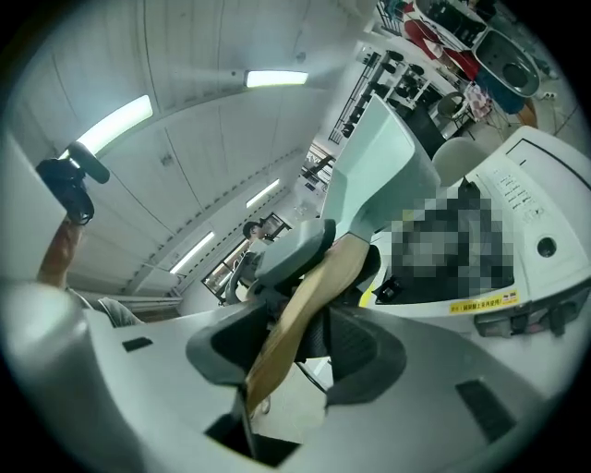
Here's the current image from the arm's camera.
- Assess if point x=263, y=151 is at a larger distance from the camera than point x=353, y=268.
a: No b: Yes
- b
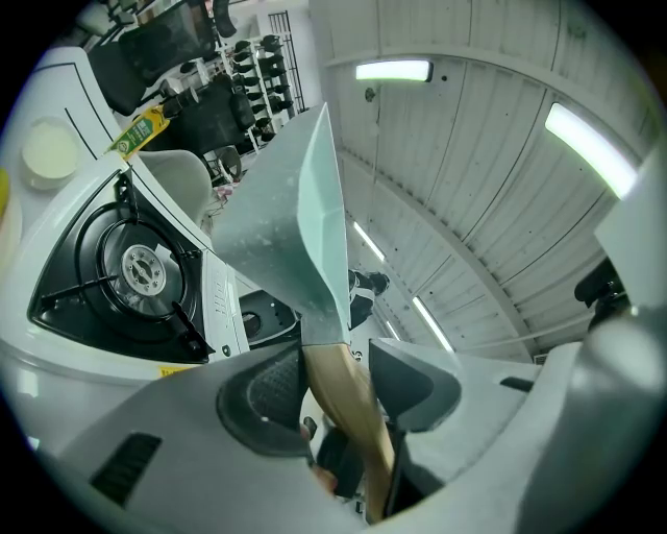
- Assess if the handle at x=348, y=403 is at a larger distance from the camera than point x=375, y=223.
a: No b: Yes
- a
